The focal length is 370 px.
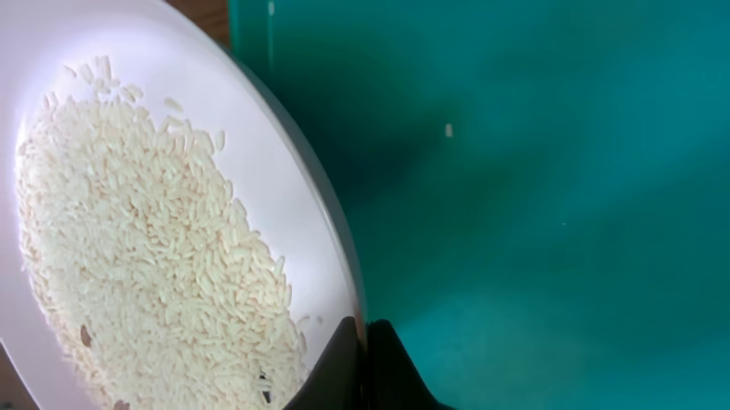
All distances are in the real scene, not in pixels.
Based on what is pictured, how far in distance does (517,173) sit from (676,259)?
0.242 ft

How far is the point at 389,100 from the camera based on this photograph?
0.611 ft

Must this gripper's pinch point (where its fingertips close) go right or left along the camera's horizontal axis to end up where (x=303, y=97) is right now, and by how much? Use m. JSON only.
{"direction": "left", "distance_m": 0.034}

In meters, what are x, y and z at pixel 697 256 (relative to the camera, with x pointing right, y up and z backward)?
(0.137, -0.021, -0.152)

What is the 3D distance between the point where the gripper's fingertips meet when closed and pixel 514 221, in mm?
112

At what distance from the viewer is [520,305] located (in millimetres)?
186

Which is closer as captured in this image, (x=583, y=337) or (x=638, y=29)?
(x=638, y=29)

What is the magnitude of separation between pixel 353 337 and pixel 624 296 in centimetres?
14.8

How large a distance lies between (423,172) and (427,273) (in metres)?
0.06

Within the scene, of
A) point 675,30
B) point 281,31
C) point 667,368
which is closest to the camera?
point 675,30

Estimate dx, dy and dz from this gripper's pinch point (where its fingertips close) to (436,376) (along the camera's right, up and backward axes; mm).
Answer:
(42, -66, -121)

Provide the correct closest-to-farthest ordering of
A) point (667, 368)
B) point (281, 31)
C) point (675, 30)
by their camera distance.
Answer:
point (675, 30)
point (667, 368)
point (281, 31)

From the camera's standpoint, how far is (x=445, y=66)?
0.17 m

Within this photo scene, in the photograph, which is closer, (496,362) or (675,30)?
(675,30)

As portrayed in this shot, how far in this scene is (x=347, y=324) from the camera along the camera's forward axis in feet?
0.28

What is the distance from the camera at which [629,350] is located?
0.562 feet

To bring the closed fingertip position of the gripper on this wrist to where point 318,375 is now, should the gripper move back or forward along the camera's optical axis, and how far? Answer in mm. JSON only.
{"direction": "back", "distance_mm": 31}

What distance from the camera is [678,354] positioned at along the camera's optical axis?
164 millimetres

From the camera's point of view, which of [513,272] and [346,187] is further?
[346,187]

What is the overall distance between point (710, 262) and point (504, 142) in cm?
9.6

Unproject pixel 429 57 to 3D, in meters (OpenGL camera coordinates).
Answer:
(0.030, 0.070, -0.174)

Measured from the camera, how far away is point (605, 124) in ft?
0.50

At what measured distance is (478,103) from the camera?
17.1cm

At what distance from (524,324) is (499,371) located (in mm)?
33

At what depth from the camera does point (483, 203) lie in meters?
0.18

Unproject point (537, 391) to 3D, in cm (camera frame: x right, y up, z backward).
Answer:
(9.0, -9.8, -19.4)

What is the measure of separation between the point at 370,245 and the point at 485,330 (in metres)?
0.08
